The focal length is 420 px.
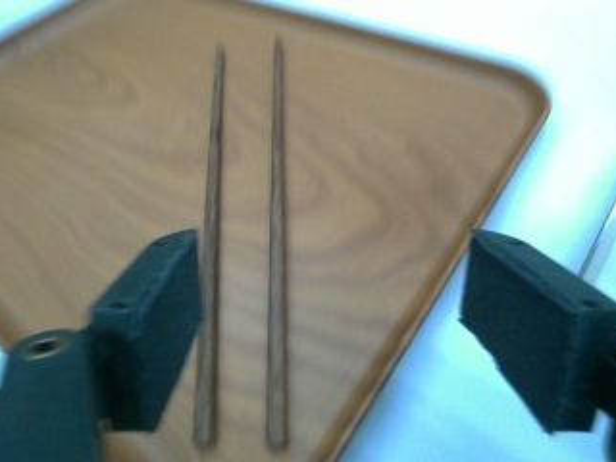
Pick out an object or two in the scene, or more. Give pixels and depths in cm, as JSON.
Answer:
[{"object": "chopsticks", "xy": [212, 260], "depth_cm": 18.8}]

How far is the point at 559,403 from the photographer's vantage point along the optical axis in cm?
7.2

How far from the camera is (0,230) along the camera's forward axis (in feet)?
0.697

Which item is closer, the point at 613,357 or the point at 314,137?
the point at 613,357

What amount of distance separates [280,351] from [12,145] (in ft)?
0.726

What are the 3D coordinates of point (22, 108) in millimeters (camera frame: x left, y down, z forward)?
(195, -83, 278)

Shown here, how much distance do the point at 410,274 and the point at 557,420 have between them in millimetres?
102

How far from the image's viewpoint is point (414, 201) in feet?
0.646

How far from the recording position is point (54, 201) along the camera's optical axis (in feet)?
0.725

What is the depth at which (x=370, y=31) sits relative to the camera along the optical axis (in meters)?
0.272

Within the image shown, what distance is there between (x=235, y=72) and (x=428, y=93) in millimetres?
125

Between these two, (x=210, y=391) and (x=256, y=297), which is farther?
(x=256, y=297)

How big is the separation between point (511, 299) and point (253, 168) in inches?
6.31

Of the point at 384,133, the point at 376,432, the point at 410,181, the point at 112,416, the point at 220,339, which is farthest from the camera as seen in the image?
the point at 384,133

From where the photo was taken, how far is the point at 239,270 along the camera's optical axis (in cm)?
18.3

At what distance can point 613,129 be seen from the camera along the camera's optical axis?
0.215m

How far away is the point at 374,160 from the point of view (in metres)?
0.215

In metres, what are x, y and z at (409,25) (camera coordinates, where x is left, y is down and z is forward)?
(-0.070, -0.143, 0.292)
